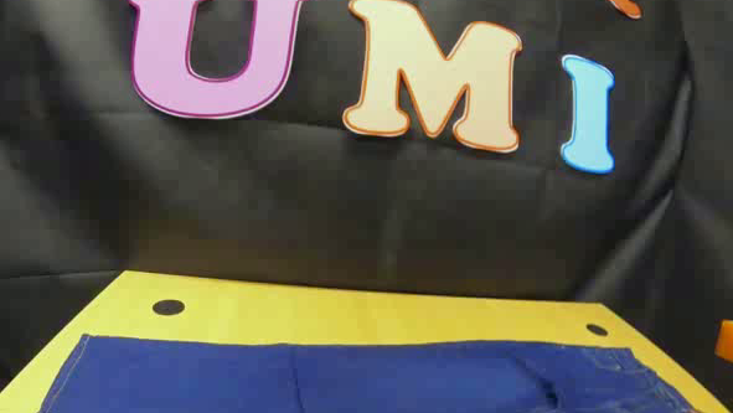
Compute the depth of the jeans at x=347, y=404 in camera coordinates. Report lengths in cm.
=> 38.6
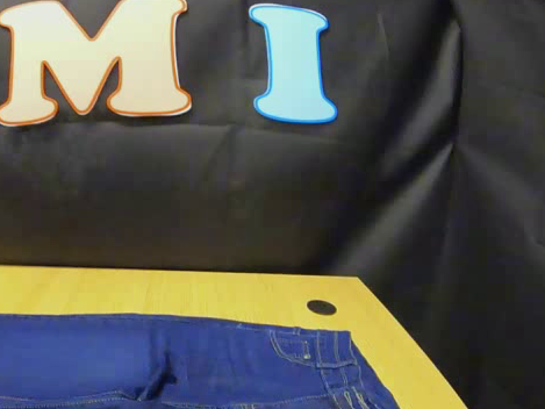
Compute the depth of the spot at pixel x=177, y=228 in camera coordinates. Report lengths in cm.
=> 73.0
